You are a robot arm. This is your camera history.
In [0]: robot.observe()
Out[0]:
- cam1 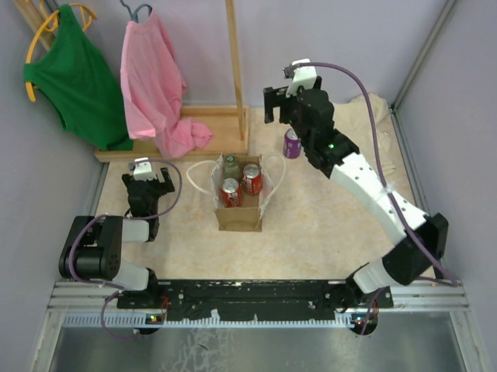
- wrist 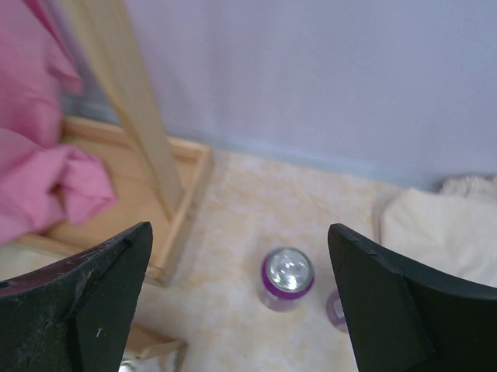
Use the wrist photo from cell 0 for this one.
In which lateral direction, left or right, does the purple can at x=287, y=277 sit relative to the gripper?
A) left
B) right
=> B)
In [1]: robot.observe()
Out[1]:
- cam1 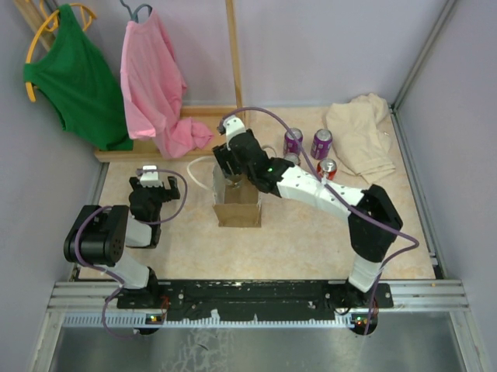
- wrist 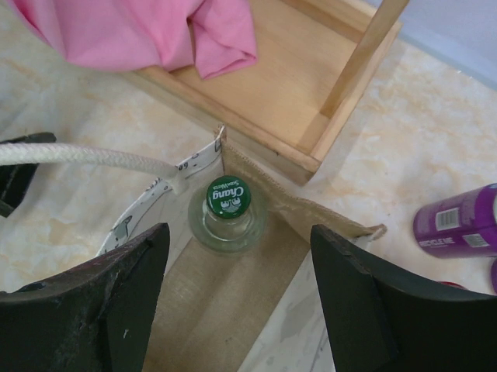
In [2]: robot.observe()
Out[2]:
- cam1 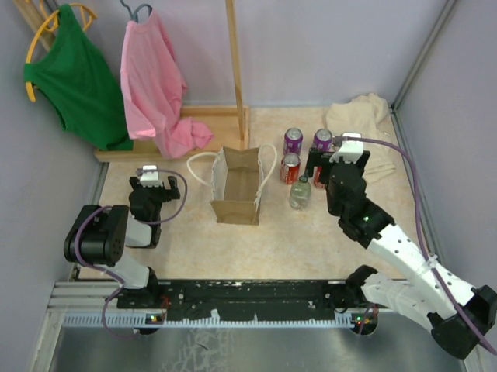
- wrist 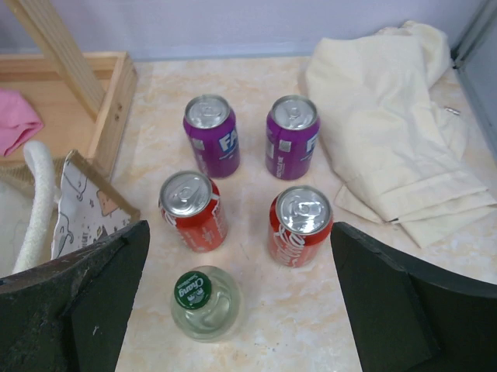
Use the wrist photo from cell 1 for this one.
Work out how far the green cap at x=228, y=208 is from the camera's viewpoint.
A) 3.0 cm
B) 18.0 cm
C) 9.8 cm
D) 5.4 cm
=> B)
